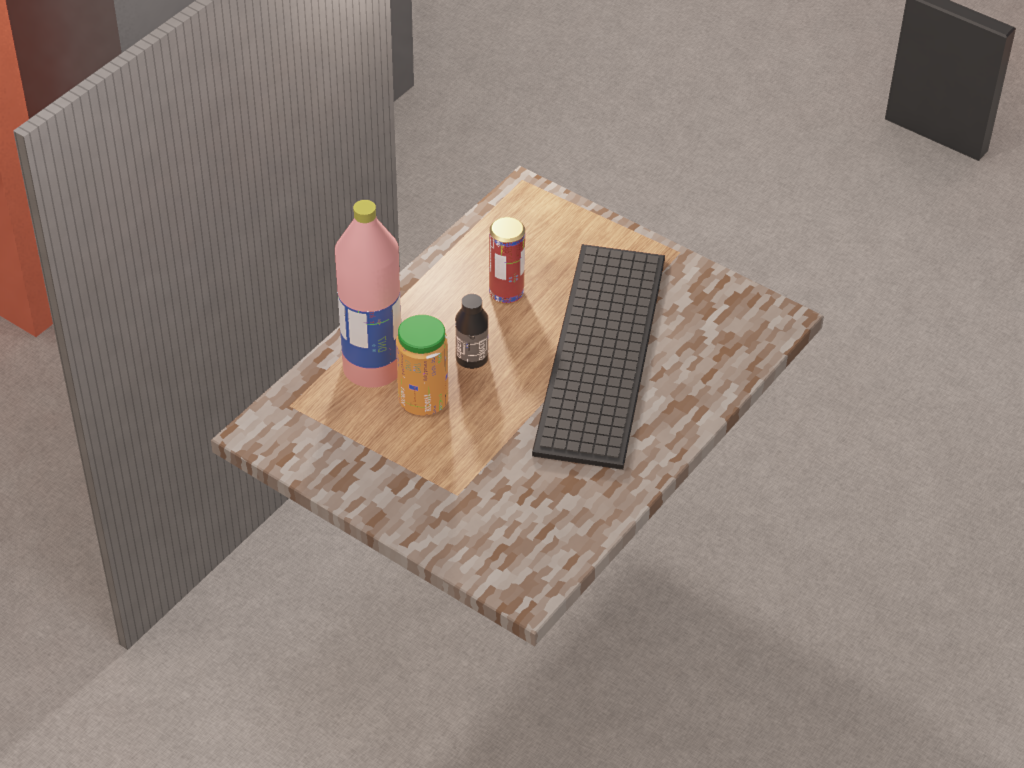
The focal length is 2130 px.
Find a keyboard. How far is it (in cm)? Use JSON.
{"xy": [600, 358], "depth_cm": 311.1}
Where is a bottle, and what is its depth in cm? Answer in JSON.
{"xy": [368, 298], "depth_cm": 295.7}
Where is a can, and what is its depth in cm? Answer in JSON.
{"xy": [506, 260], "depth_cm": 313.9}
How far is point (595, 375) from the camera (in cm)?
309.1
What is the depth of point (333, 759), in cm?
349.3
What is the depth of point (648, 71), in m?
4.728
